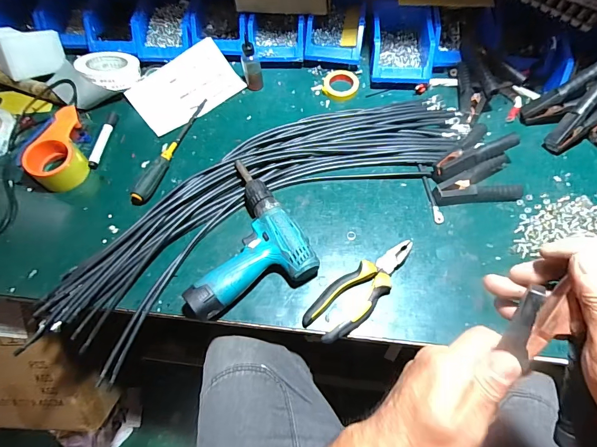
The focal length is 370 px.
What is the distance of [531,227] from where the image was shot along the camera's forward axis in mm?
580

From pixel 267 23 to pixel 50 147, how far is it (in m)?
0.510

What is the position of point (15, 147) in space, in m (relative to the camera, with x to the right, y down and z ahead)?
(-0.557, -0.150, 0.718)

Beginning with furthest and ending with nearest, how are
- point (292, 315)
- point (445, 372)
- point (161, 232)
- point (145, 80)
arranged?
1. point (145, 80)
2. point (161, 232)
3. point (292, 315)
4. point (445, 372)

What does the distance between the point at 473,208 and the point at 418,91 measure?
27.2cm

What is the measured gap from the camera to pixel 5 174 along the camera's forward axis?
0.673 metres

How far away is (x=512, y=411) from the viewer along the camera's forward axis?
48.7 centimetres

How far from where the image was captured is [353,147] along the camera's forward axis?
0.687 metres

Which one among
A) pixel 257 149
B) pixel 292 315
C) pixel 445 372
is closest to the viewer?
pixel 445 372

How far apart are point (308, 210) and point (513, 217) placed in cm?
33.6

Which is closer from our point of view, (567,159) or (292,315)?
(292,315)

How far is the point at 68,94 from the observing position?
2.454 feet

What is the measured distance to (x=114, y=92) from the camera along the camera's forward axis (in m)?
0.754

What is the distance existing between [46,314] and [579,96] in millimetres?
933

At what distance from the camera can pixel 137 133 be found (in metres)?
0.723

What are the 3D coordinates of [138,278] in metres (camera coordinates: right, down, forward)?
(-0.250, 0.086, 0.573)

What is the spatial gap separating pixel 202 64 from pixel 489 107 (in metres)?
0.588

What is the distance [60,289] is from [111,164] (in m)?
0.255

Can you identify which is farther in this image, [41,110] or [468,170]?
[41,110]

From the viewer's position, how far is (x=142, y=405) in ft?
3.706

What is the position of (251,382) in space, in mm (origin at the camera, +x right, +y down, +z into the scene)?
(-67, 225, 515)

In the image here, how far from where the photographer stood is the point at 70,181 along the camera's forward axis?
669 mm
